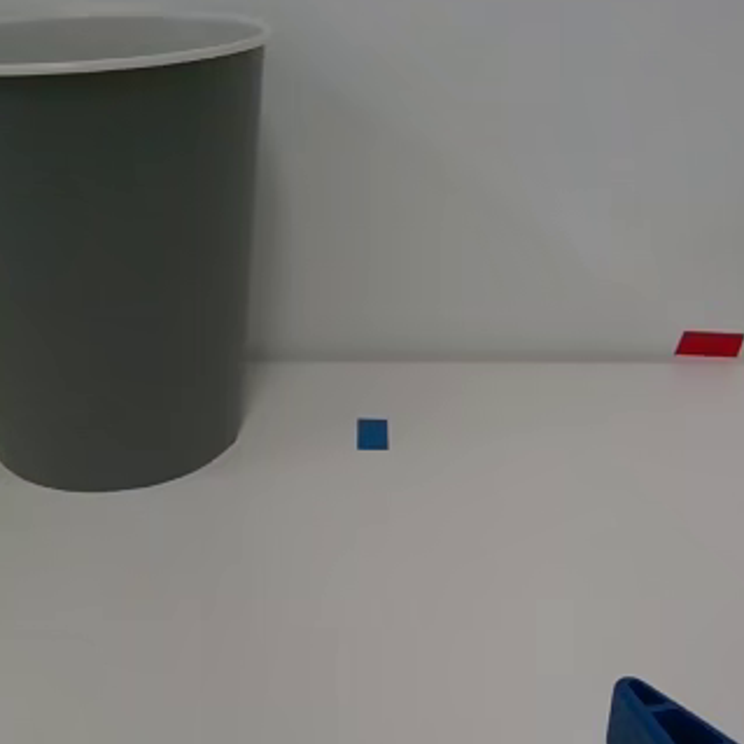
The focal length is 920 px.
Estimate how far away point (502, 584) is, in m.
0.443
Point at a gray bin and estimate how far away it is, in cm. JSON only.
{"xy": [103, 267], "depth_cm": 43.7}
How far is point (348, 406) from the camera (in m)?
0.596
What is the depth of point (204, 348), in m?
0.495
